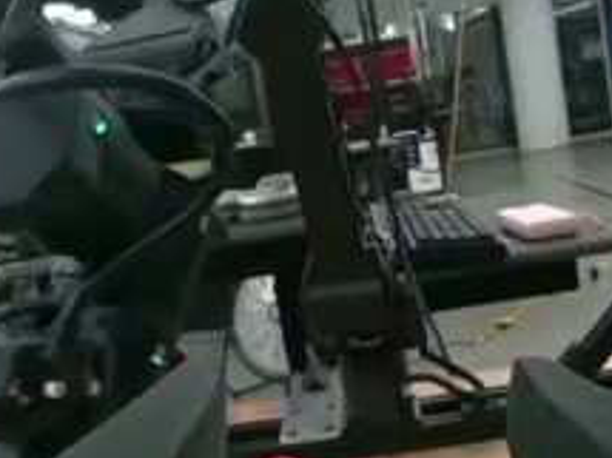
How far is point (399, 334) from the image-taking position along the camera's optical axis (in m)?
0.734

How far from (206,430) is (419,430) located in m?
0.635

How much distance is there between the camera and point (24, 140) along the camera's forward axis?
302 mm

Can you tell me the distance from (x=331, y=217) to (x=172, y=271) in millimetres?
320

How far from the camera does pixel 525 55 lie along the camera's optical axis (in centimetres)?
439.1

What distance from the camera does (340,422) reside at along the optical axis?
0.717 meters

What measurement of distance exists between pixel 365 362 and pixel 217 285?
38.5cm

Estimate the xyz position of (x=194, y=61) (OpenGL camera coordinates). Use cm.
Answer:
(-4.8, 7.3, -40.0)

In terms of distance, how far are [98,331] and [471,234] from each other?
83.0cm

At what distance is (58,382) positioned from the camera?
309mm

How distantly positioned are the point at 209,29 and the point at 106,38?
46mm

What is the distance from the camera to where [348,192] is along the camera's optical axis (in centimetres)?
66.6

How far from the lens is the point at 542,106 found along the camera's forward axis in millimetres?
4423

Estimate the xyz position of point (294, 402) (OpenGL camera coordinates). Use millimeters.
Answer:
(-10, -144, -765)

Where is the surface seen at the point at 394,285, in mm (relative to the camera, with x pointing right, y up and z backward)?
(68, -44, -718)

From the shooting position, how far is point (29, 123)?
30.3cm

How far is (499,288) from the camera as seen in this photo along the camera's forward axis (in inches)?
42.33
